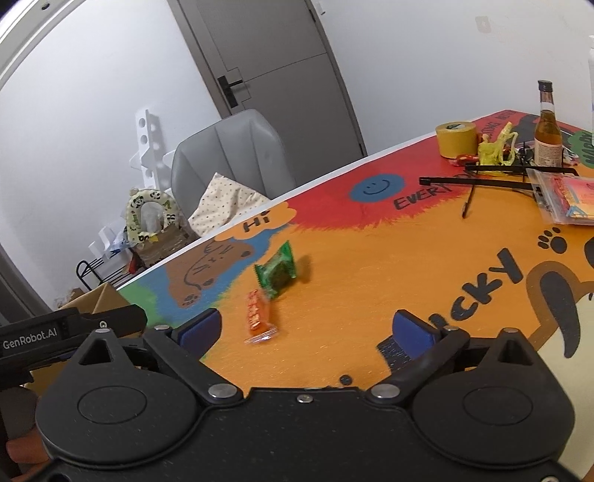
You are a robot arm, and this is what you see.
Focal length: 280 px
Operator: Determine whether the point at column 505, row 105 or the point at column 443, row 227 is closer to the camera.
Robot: point at column 443, row 227
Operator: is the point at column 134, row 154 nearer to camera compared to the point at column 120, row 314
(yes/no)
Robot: no
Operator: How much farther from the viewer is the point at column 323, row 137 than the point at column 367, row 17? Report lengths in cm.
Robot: 93.1
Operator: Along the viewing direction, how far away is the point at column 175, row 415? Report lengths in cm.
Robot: 4.5
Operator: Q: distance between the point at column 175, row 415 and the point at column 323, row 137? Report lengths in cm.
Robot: 204.8
